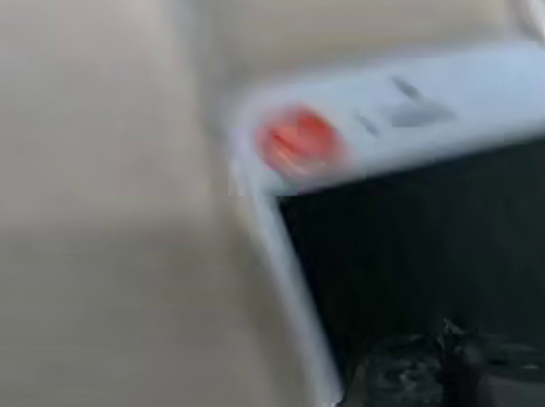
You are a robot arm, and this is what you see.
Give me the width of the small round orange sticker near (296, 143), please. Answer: 1.2 cm
